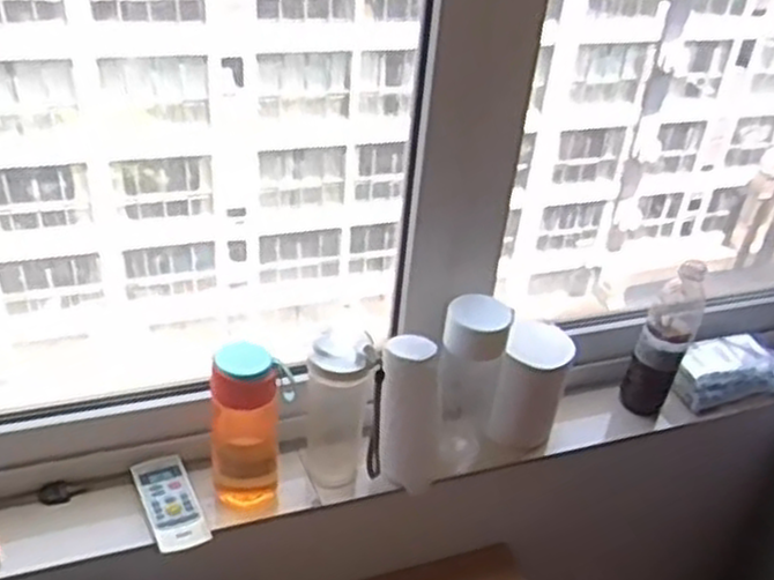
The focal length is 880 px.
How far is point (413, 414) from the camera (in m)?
0.968
